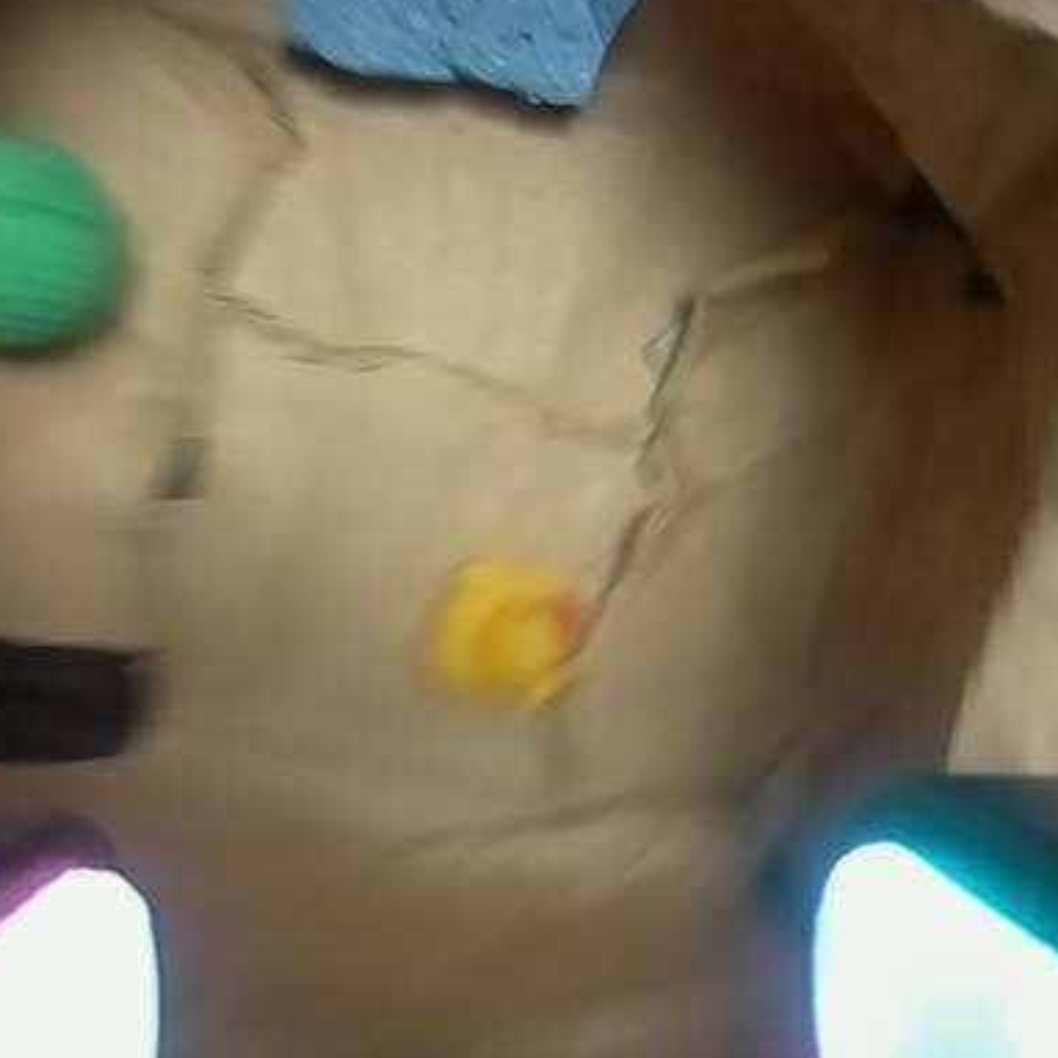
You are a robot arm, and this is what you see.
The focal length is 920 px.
Say which is more distant from the camera: the blue rectangular sponge or the green textured ball.
the blue rectangular sponge
What is the depth value of the small yellow rubber toy duck (millimeters)?
219 mm
Does the small yellow rubber toy duck measure less than 70 mm from side to side?
yes
